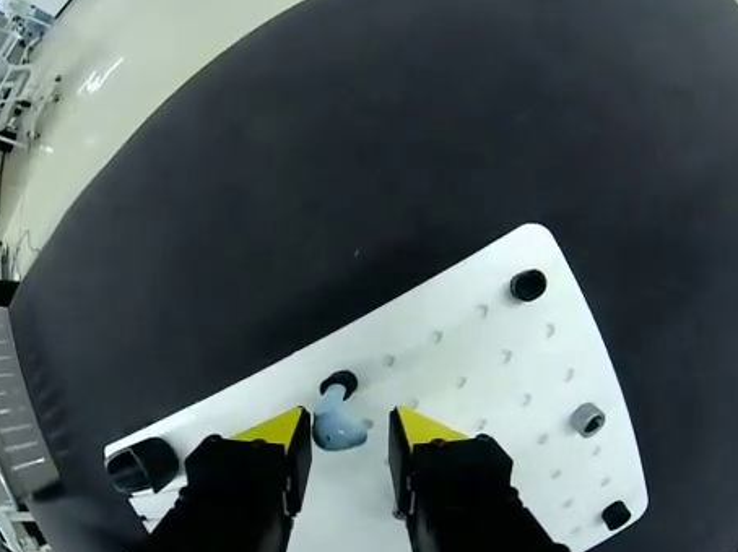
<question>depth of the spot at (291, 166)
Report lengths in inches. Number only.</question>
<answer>5.9</answer>
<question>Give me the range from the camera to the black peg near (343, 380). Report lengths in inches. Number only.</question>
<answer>5.0</answer>
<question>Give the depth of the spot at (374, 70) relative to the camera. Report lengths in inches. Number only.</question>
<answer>5.6</answer>
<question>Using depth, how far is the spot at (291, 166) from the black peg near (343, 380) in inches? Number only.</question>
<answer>3.8</answer>
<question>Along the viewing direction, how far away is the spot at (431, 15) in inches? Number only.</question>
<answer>5.5</answer>
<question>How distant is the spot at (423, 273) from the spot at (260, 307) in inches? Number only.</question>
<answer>2.8</answer>
